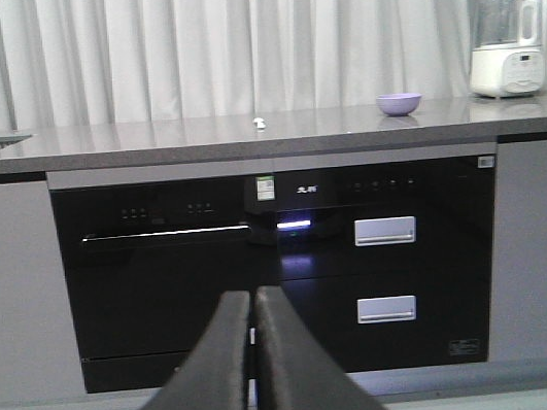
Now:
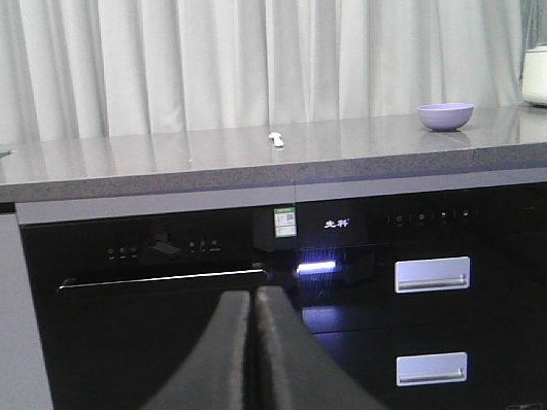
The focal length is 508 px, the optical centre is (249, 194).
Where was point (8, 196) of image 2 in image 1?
[40, 166]
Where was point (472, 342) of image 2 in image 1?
[419, 287]
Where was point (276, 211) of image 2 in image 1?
[258, 179]
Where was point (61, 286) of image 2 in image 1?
[84, 239]
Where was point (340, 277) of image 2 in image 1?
[313, 233]
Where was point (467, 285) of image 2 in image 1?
[413, 240]
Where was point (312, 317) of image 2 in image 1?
[290, 267]
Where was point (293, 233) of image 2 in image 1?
[272, 197]
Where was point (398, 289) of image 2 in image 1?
[357, 243]
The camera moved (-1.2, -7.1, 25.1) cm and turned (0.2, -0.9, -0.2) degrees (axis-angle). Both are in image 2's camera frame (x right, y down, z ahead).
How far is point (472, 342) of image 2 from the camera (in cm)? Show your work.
In image 1: (419, 287)
Lens distortion: small
Corrected for the turn = (419, 287) rotated by (-0.2, 0.9, 0.2) degrees = (428, 290)
Shift in y = 290 - 342 = -52 px
Pixels from centre = 290 - 194 = 96 px
Depth = (focal length * move down - pixels from centre * move ahead) / shift = (508 * (-7.1) - 96 * 25.1) / (-52) = (-3606.8 - 2409.6) / (-52) = -6016.4 / (-52) = 115.7 cm
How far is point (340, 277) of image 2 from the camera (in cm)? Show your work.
In image 1: (313, 233)
Lens distortion: small
Corrected for the turn = (313, 233) rotated by (-0.2, 0.9, 0.2) degrees = (321, 235)
Shift in y = 235 - 277 = -42 px
Pixels from centre = 235 - 194 = 41 px
Depth = (focal length * move down - pixels from centre * move ahead) / shift = (508 * (-7.1) - 41 * 25.1) / (-42) = (-3606.8 - 1029.1) / (-42) = -4635.9 / (-42) = 110.4 cm
